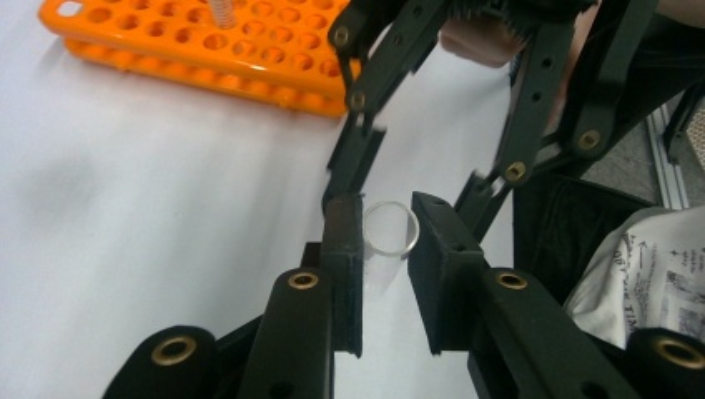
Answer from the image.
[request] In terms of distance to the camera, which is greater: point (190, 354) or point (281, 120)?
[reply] point (281, 120)
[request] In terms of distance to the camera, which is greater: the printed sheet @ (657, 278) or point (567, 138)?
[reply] printed sheet @ (657, 278)
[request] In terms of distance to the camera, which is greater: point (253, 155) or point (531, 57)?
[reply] point (253, 155)
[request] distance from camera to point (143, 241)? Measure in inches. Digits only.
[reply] 10.0
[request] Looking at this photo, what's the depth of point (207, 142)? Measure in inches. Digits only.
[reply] 11.4
